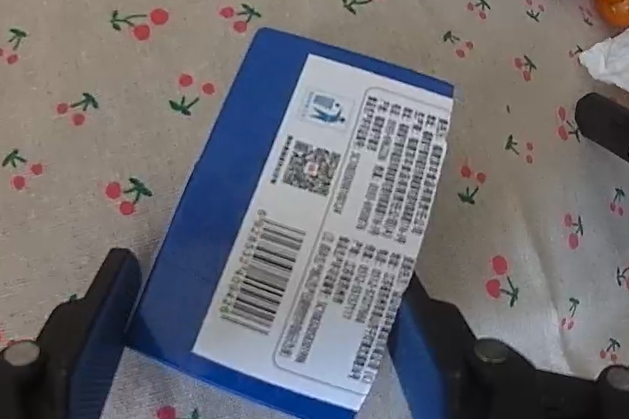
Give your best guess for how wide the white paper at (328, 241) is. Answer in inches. 1.6 in
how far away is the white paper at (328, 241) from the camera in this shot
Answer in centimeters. 10.6 cm
